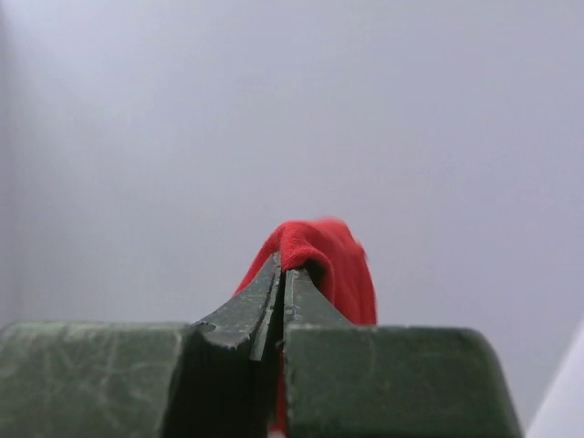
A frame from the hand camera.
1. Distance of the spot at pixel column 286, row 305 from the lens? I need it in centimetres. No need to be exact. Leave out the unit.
9
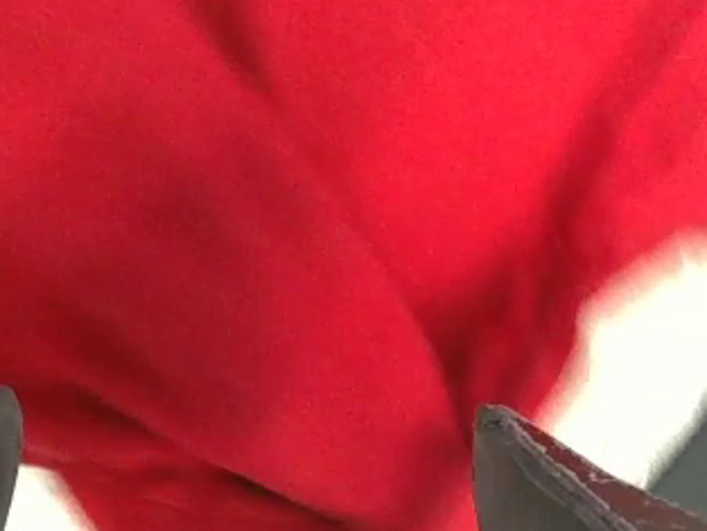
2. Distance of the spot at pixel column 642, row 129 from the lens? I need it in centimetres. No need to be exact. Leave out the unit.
36
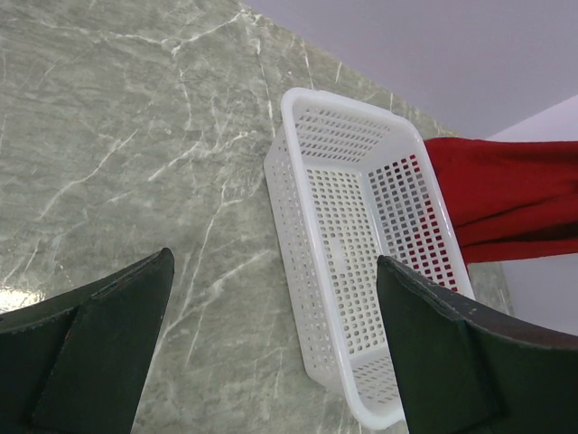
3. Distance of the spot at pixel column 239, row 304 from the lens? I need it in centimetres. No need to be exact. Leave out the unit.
38
